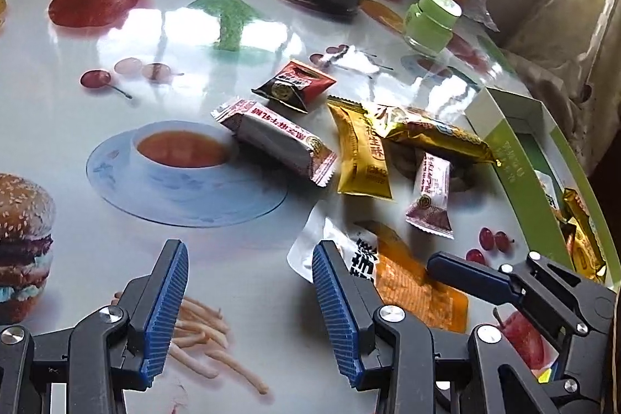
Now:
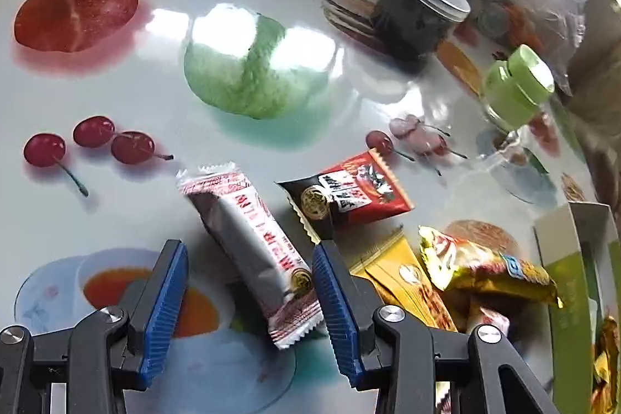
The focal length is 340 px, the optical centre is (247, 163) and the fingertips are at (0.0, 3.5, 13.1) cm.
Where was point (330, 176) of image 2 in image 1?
[283, 74]
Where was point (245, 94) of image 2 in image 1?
[223, 39]
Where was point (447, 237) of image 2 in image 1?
[383, 106]
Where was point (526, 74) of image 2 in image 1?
[434, 7]
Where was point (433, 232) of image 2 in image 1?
[371, 104]
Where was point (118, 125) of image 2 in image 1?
[144, 61]
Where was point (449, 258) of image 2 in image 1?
[386, 118]
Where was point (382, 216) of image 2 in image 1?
[322, 88]
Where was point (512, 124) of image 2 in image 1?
[432, 48]
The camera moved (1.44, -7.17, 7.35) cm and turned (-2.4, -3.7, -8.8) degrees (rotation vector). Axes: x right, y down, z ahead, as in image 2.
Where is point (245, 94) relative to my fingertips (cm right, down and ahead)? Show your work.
Same point in image 1: (223, 39)
Lens distortion: too large to triangulate
Estimated depth ≈ 17.5 cm
Right of the camera = (x − centre x) × depth / focal length = (245 − 247) × 17.5 / 340 = -0.1 cm
Down from the camera = (y − centre y) × depth / focal length = (94 − 163) × 17.5 / 340 = -3.6 cm
Offset = (right, down, depth) − fingertips = (-0.1, -3.6, 17.5) − (0.0, 3.5, 13.1) = (-0.1, -7.1, 4.4) cm
Between the fingers? no
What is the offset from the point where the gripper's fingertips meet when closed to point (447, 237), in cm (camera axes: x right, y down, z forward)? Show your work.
Same point in image 1: (383, 106)
Lens distortion: too large to triangulate
Estimated depth ≈ 14.6 cm
Right of the camera ≈ 10.0 cm
Down from the camera ≈ 3.7 cm
Offset = (right, down, depth) − fingertips = (10.0, 3.7, 14.6) − (0.0, 3.5, 13.1) = (10.0, 0.2, 1.5) cm
Between the fingers? no
